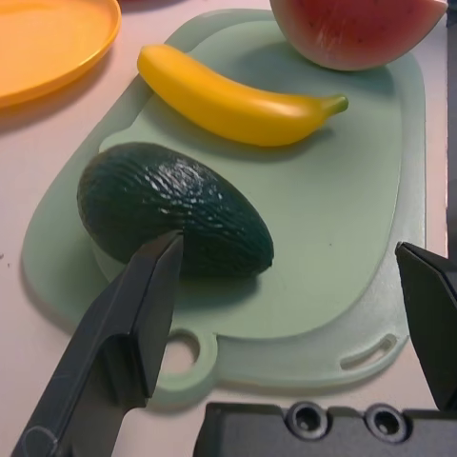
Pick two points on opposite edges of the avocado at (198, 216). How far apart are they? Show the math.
True span ~ 8.7 cm
Opposite edges: (77, 190), (269, 231)
Span in the image = sqrt((269 - 77)**2 + (231 - 190)**2) = 196 px
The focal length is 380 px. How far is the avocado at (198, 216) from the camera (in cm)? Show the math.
Distance = focal length * true span / span in the image = 380 * 8.7 / 196 = 16.9 cm
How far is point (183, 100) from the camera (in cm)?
24.2
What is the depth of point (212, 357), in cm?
17.3
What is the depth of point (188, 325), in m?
0.182
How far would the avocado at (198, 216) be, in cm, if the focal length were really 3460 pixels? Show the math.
Distance = focal length * true span / span in the image = 3460 * 8.7 / 196 = 153.6 cm
